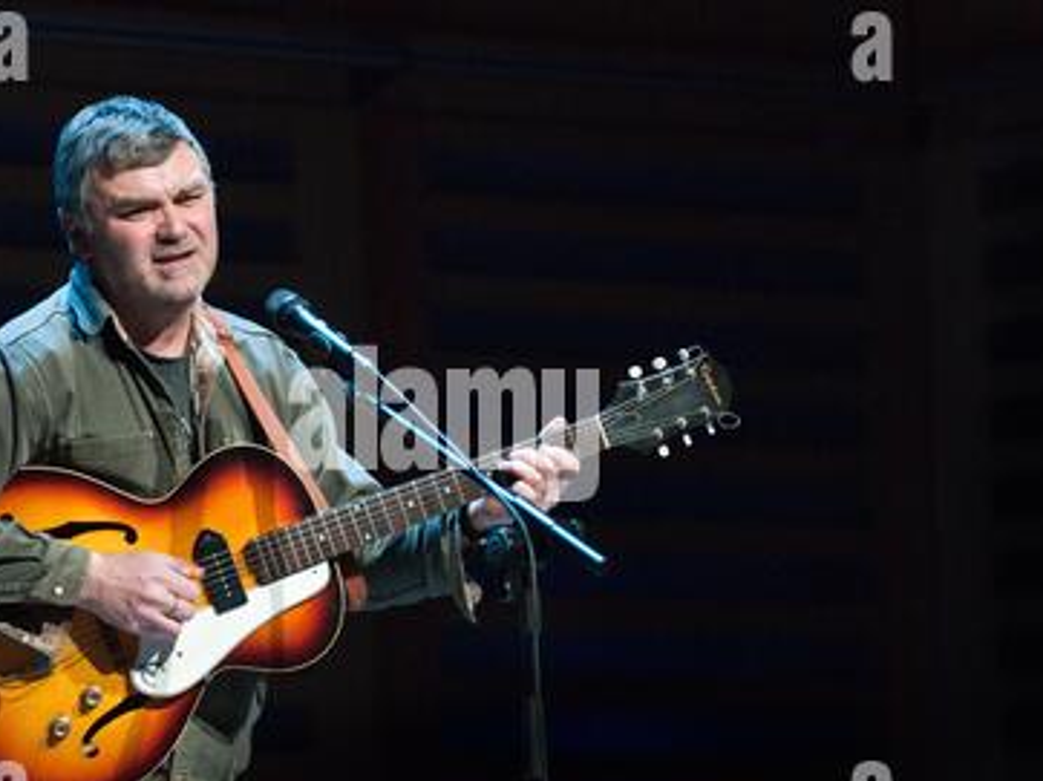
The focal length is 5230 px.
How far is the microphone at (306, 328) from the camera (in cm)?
781.2
